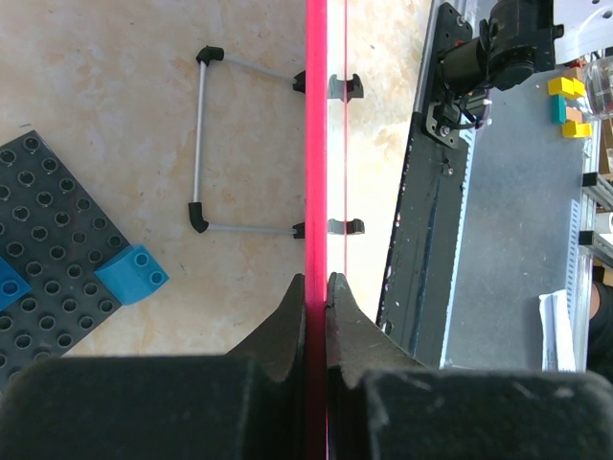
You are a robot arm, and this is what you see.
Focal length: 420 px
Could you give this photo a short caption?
Robot gripper above a workbench with toy bricks

depth of the point located at (31, 220)
In camera coordinates, the point located at (31, 220) has a depth of 0.269 m.

what is distance of the spot at pixel (547, 353) to the camera
Relative to the camera, the spot at pixel (547, 353) sits at a depth of 0.696 m.

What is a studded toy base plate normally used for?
It gives toy building bricks a base to snap onto.

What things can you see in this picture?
There is a dark studded base plate with blue blocks, a thin rod frame with black corners, a dark gripper, another robot arm and some colourful blocks in the background.

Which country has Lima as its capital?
Peru

What's the distance between the spot at pixel (168, 58) and the point located at (31, 220)?
Between the spot at pixel (168, 58) and the point located at (31, 220), the distance is 0.164 m.

